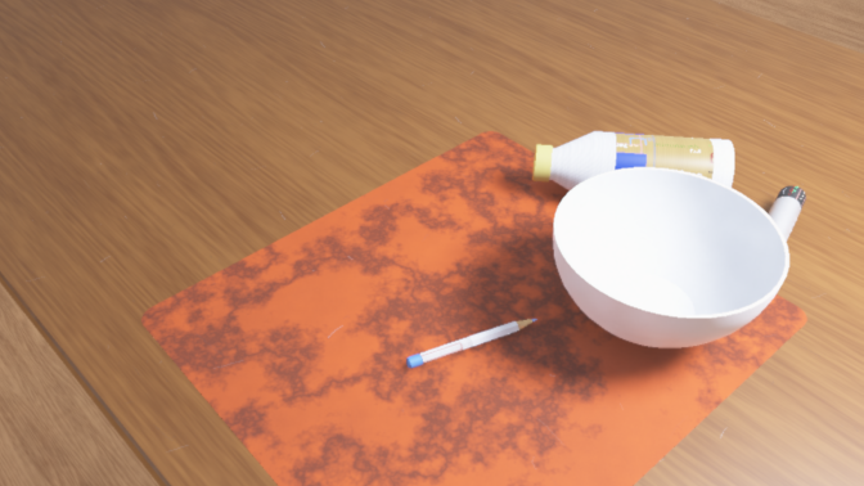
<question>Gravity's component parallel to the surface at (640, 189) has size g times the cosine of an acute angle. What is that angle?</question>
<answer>About 12°.</answer>
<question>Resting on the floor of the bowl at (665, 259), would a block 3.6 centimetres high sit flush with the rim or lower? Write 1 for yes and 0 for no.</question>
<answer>1</answer>
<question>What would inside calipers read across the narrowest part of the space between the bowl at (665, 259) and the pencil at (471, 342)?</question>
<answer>About 3.2 centimetres.</answer>
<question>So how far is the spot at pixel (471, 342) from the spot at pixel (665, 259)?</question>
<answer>About 16.7 centimetres.</answer>
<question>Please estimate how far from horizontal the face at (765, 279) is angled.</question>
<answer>About 71°.</answer>
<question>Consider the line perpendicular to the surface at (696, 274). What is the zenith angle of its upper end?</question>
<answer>About 43°.</answer>
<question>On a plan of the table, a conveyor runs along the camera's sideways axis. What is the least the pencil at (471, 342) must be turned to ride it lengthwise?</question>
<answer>About 25°.</answer>
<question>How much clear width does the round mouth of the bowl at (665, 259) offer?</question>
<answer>About 14.5 centimetres.</answer>
